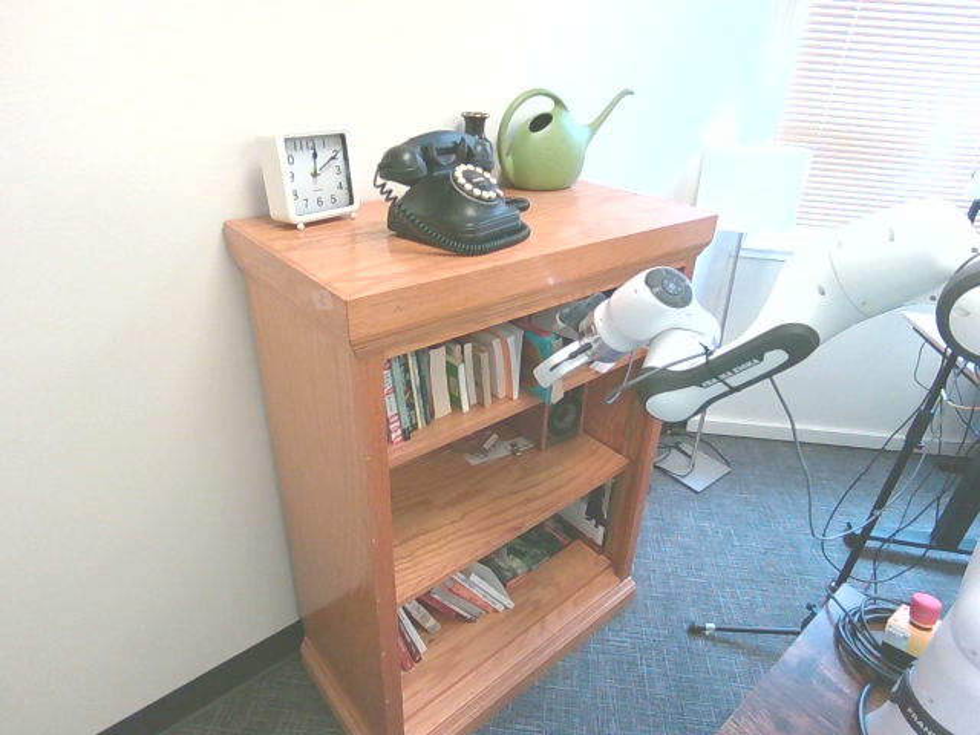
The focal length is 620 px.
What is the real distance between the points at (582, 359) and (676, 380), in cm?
17.6
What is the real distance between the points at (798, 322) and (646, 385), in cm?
20.7
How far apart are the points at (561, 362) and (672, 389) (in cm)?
17.6
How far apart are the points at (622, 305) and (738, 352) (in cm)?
17.9
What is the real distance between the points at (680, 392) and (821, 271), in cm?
22.3
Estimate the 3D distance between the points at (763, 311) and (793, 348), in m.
0.056
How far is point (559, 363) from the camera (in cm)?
92.1
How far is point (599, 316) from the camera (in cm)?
91.6
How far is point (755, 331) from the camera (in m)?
0.734
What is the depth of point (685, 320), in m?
0.851
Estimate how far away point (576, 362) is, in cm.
94.1
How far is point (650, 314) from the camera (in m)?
0.837
